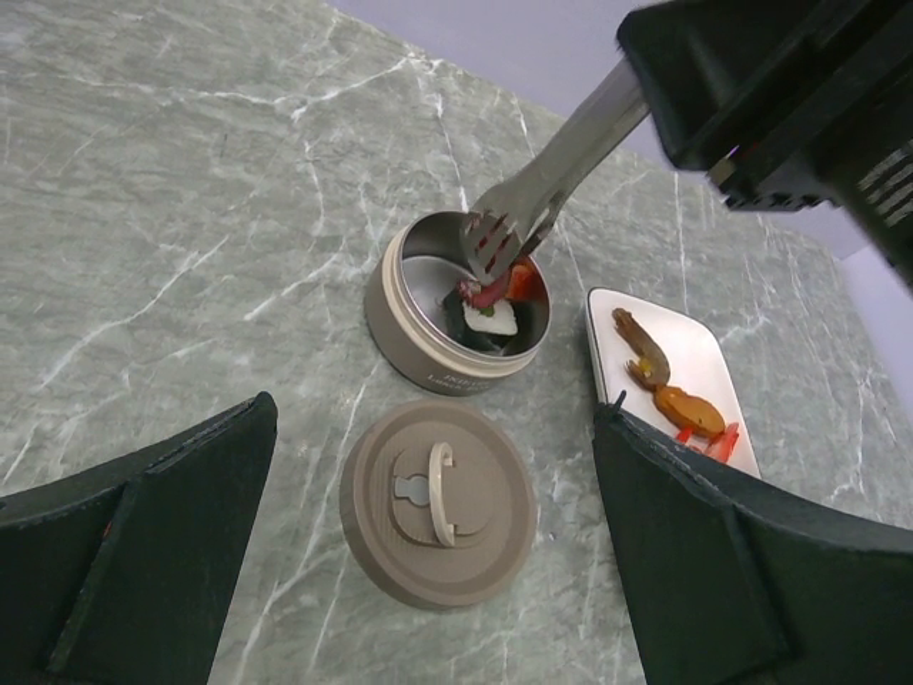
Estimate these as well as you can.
Input: Would it be wrong to say the part of the white plate located at (692, 350) is in the left half of the picture? Answer in JSON.
Output: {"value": "yes"}
Input: For the quickest grab of the white plate located at (692, 350), should the gripper parked at the right or left edge of the picture be used? Answer in JSON.
Output: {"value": "right"}
